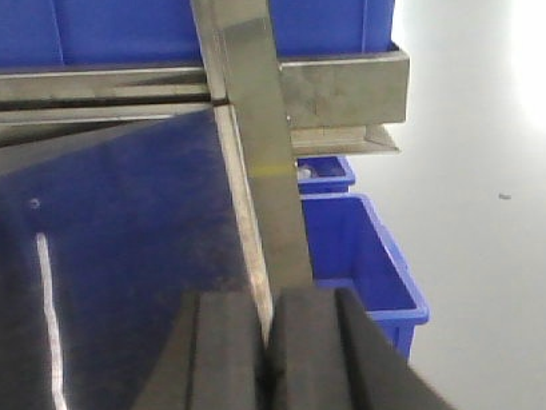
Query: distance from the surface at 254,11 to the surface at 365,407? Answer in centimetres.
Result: 47.3 cm
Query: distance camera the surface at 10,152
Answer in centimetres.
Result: 52.0 cm
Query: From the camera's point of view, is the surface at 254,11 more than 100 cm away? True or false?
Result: False
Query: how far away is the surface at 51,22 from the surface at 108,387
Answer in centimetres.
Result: 39.2 cm
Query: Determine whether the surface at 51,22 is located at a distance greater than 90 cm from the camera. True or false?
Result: False
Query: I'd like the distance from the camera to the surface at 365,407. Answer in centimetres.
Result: 8.8 cm
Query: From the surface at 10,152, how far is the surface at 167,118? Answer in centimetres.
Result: 12.5 cm
